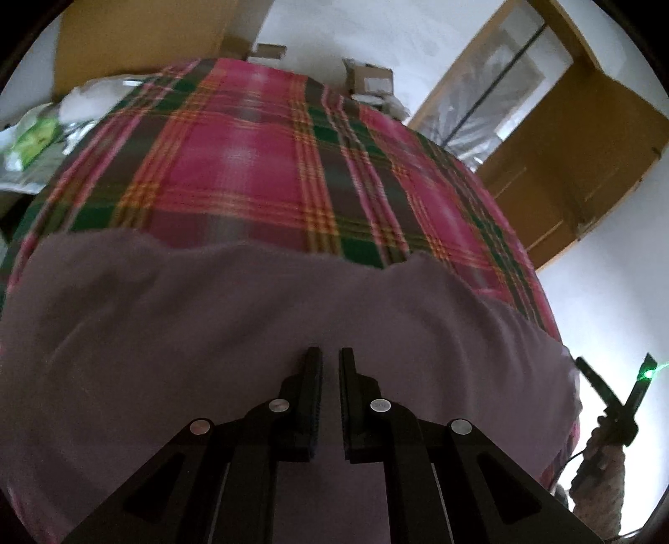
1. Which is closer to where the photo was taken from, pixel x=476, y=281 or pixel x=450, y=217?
That would be pixel x=476, y=281.
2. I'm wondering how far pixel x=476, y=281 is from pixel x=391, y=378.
roughly 18.7 centimetres
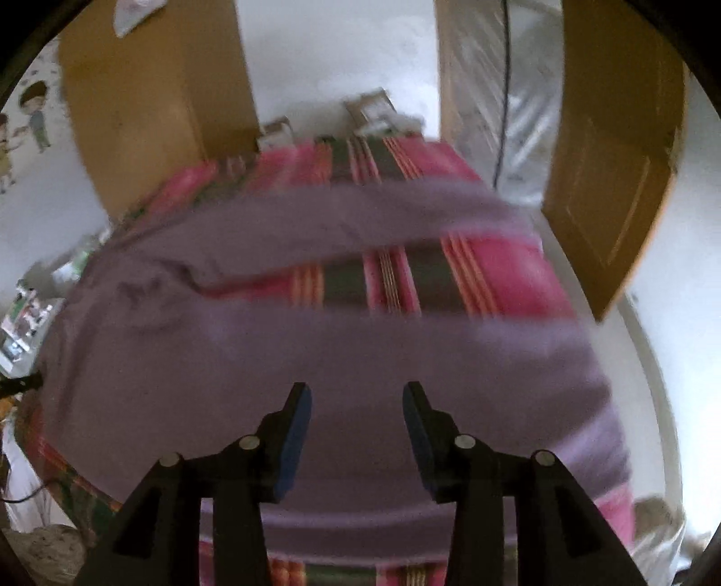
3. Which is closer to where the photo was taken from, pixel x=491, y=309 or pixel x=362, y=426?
That would be pixel x=362, y=426.
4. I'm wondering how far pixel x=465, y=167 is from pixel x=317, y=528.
roughly 50.2 centimetres
